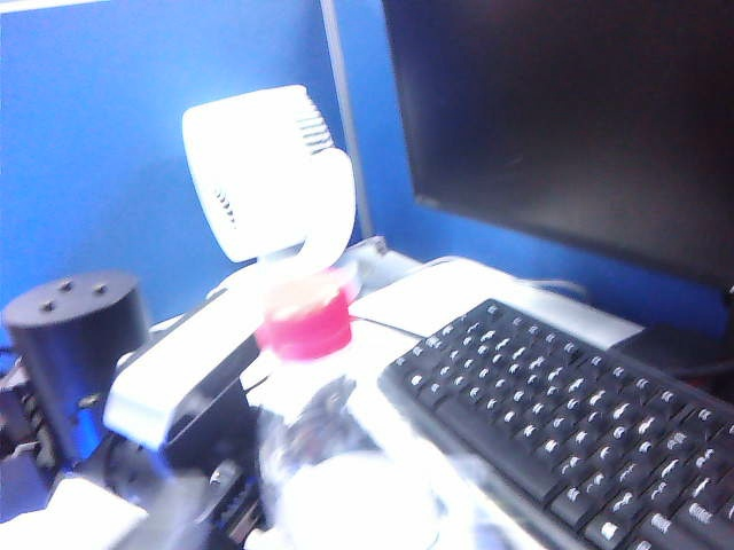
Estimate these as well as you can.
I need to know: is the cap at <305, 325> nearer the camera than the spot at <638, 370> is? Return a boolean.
True

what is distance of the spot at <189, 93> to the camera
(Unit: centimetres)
74.5

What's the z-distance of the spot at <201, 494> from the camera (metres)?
0.208

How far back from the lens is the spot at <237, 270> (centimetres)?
85.4

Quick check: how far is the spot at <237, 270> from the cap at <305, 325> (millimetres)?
718

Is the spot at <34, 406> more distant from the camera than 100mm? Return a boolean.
True

